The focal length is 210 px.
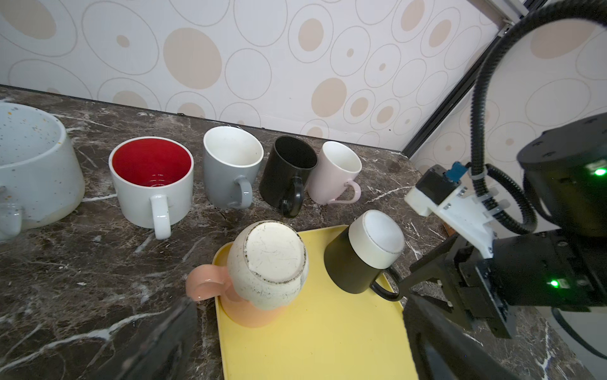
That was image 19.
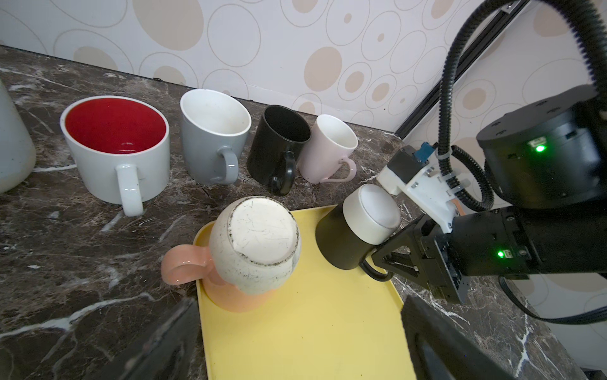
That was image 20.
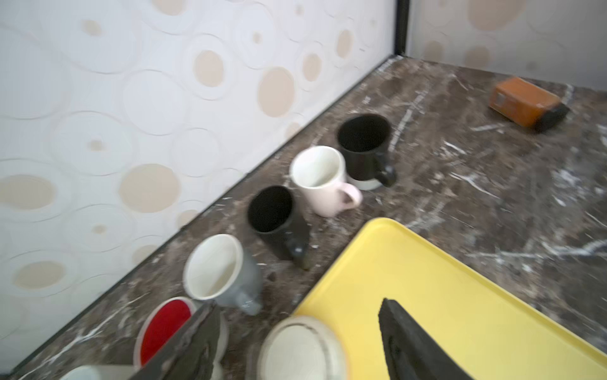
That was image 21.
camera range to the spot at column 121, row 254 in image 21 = 17.8 in
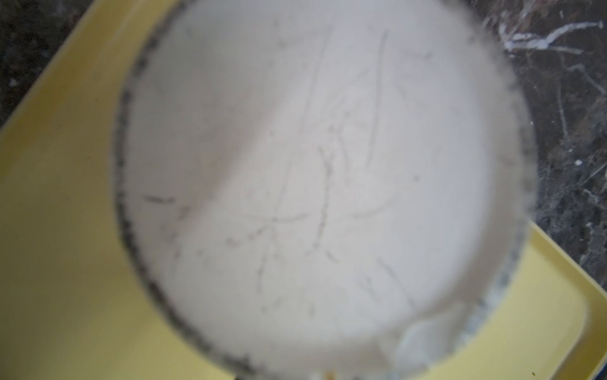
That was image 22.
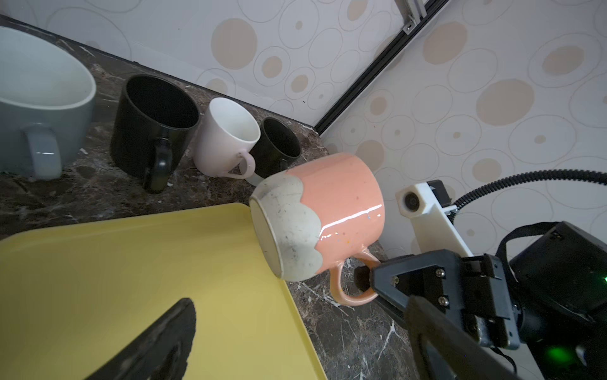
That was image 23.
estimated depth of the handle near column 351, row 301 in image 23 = 6.8 in
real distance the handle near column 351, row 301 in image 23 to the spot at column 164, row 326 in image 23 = 5.4 in
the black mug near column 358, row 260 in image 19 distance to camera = 11.6 in
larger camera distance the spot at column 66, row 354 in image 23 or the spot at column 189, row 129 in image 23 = the spot at column 189, row 129 in image 23
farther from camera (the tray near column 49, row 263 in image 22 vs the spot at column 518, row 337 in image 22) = the spot at column 518, row 337 in image 22
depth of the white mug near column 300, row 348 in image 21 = 8.1 in
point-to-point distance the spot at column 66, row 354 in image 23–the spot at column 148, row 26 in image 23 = 18.2 in
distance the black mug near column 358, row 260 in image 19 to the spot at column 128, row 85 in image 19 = 20.5 in
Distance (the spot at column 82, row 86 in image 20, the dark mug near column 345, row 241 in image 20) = 17.4 in
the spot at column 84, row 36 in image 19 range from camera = 13.9 in
